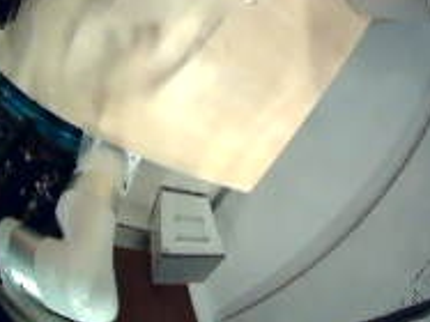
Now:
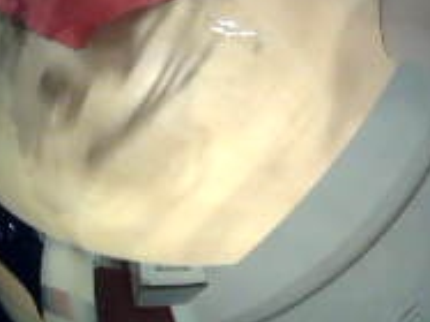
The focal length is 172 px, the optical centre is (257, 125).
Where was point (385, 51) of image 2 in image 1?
[354, 11]
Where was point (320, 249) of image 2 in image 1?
[329, 209]
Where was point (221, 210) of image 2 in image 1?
[238, 115]
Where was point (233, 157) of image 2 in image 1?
[246, 68]
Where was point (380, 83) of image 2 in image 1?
[355, 35]
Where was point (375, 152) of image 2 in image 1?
[376, 116]
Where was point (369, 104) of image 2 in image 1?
[347, 51]
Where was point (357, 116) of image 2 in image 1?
[338, 58]
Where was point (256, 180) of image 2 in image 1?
[262, 92]
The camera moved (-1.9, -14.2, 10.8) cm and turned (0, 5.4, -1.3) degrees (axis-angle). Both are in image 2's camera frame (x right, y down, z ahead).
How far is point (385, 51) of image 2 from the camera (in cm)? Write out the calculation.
Match in image 1: (354, 11)
Lens distortion: too large to triangulate
Estimated depth ≈ 25.1 cm
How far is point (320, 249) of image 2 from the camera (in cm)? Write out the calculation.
Match in image 1: (329, 209)
Lens distortion: too large to triangulate
Estimated depth ≈ 60.5 cm
